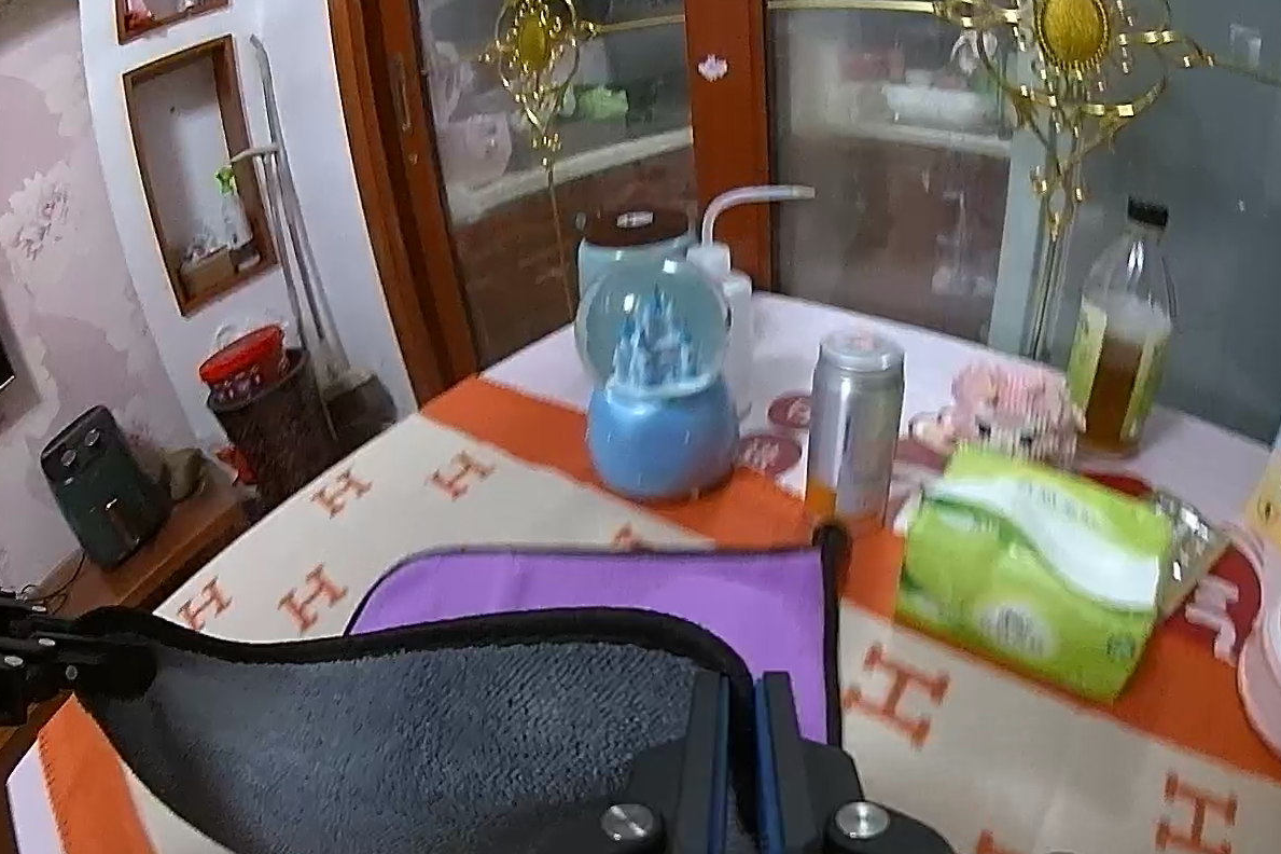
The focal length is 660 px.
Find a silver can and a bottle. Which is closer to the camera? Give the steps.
Silver can: pixel (858, 376), depth ≈ 34.8 cm
Bottle: pixel (1127, 308), depth ≈ 38.8 cm
Comparison: 34.8 < 38.8
Closer: silver can
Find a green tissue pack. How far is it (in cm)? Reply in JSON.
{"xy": [1032, 566], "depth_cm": 29.0}
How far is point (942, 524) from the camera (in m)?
0.315
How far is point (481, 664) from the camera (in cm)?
15.2
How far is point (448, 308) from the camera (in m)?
1.162
